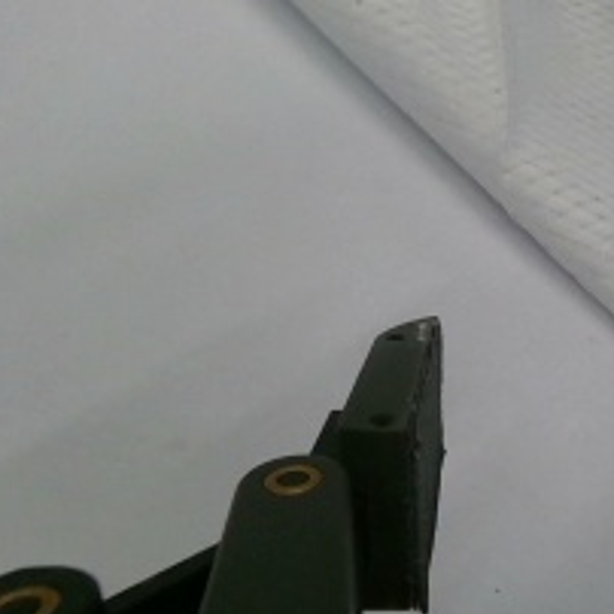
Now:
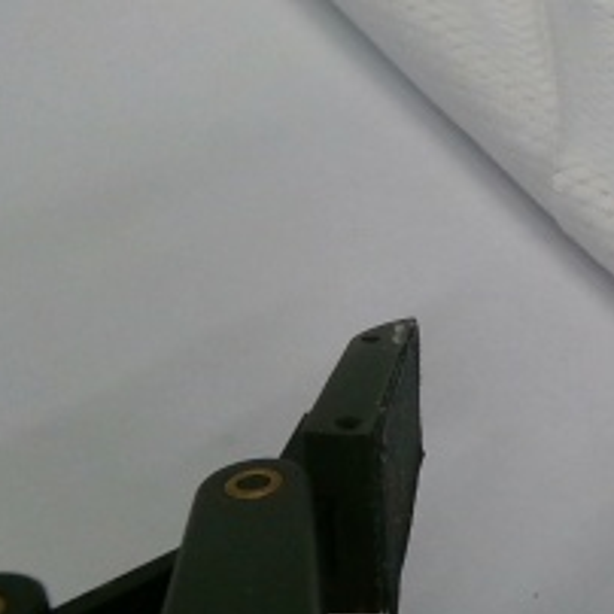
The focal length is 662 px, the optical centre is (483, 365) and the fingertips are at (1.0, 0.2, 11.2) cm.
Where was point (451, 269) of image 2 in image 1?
[426, 267]
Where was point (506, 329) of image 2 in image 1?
[478, 327]
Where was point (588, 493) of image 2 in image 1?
[563, 491]
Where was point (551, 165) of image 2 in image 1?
[499, 165]
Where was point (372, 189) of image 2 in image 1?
[345, 190]
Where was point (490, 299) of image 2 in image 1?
[463, 297]
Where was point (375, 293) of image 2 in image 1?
[362, 293]
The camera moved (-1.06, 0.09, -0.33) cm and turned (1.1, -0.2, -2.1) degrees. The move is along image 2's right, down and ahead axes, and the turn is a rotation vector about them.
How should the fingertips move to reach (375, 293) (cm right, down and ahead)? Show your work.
Same point in image 1: (362, 293)
Lens distortion: small
With the camera's turn undone = (362, 293) rotated by (-1.1, 0.2, 2.1) degrees = (367, 302)
Shift in y = 302 − 293 = 9 px, too small to triangulate
Depth by eye ≈ 18.0 cm
Right of the camera = (x − centre x) × depth ÷ focal length = (375 − 483) × 18.0 ÷ 662 = -2.9 cm
Down from the camera = (y − centre y) × depth ÷ focal length = (293 − 365) × 18.0 ÷ 662 = -2.0 cm
Offset = (right, down, depth) − fingertips = (-2.9, -2.0, 18.0) − (1.0, 0.2, 11.2) = (-3.9, -2.2, 6.8) cm
Between the fingers? no
